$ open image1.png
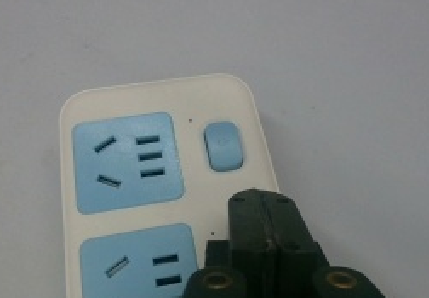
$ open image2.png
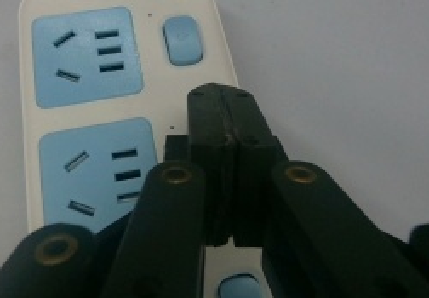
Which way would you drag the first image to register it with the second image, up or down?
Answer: Up.
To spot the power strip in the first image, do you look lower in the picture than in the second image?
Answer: Yes.
